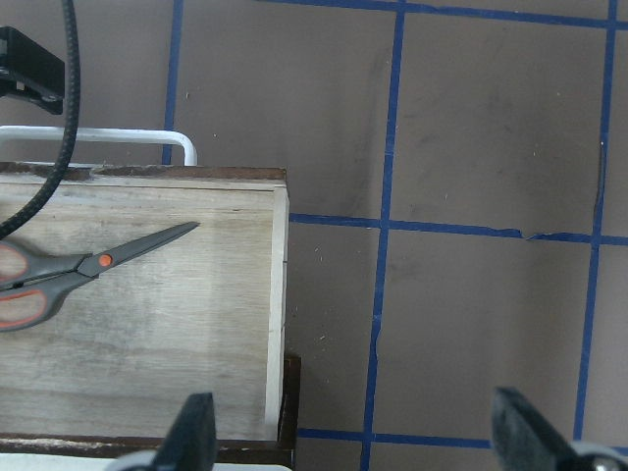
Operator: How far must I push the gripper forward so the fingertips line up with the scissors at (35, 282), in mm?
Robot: Around 214 millimeters forward.
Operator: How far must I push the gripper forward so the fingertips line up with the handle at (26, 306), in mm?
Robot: Around 214 millimeters forward.
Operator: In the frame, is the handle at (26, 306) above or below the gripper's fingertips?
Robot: In the frame, the handle at (26, 306) is above the gripper's fingertips.
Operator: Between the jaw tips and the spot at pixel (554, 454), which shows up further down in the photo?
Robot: The spot at pixel (554, 454) is further down in the photo.
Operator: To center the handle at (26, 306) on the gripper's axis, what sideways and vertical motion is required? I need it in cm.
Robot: Move 25.4 centimeters left and 2.3 centimeters down.
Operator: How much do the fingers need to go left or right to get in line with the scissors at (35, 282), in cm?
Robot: 24.6 centimeters left or so.
